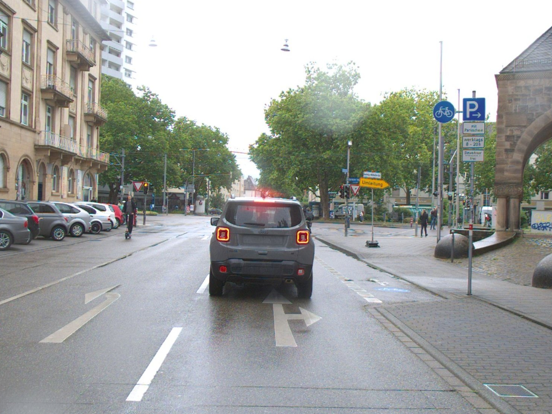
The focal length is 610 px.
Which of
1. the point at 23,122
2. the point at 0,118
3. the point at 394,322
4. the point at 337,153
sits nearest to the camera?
the point at 394,322

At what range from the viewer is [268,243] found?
984 centimetres

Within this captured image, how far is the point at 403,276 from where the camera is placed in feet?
48.4

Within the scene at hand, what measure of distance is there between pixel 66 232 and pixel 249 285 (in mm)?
17311

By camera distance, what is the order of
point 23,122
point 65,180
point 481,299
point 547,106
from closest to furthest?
point 481,299, point 547,106, point 23,122, point 65,180

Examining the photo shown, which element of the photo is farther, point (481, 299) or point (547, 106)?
point (547, 106)

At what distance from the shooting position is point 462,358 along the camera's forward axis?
6445mm

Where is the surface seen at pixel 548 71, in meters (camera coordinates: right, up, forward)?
(10.72, 5.09, 24.00)

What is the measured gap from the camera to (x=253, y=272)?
9.77 m

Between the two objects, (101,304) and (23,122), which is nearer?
(101,304)

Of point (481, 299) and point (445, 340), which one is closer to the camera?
point (445, 340)

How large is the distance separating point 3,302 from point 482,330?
7.17m

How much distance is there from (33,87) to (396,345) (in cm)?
3644

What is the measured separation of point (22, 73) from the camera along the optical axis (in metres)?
36.1

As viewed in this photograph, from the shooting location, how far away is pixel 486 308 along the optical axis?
32.4 ft

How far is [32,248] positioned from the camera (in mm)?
20825

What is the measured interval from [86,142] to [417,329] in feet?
152

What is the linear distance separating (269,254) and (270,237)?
0.27m

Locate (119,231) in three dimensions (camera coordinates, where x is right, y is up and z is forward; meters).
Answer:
(-9.05, -1.34, 35.13)

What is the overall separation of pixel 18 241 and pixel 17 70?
19527mm

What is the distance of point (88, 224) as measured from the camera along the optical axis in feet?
92.3

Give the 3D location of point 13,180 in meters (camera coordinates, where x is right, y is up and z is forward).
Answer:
(-15.22, 1.45, 35.20)

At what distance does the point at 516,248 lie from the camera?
20.6 metres
